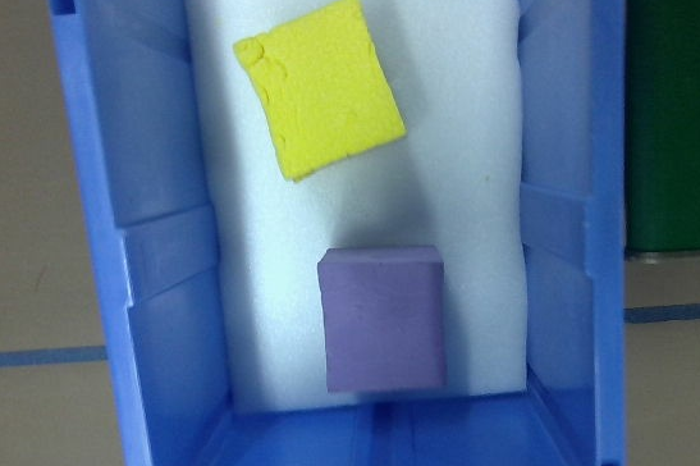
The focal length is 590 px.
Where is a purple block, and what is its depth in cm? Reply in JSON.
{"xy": [384, 318], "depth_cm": 28.0}
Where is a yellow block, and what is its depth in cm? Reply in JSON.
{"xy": [318, 86], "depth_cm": 28.3}
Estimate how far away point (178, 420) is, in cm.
27.5
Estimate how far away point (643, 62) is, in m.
0.277
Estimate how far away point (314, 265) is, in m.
0.331
